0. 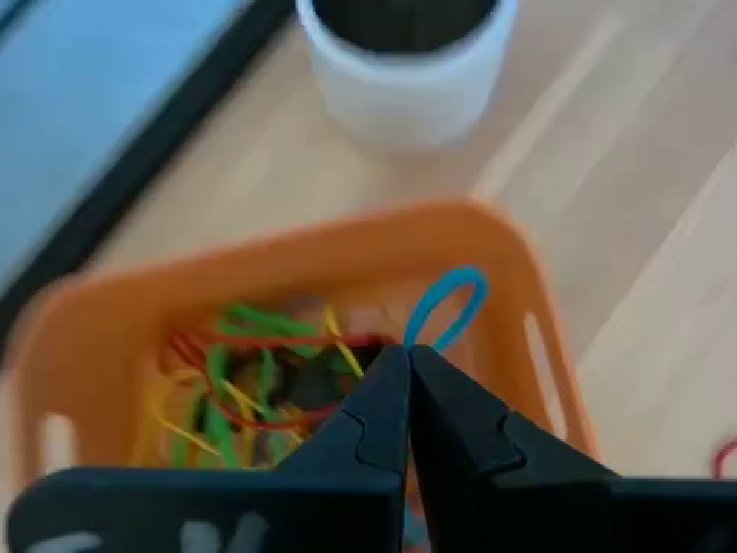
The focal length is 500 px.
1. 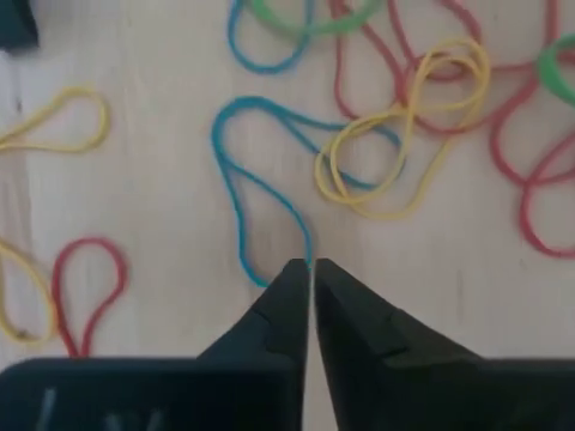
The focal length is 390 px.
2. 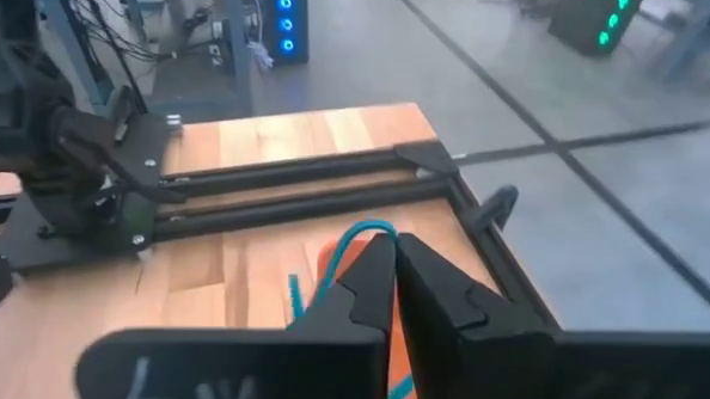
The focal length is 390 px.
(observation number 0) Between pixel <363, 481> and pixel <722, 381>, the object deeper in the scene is pixel <722, 381>.
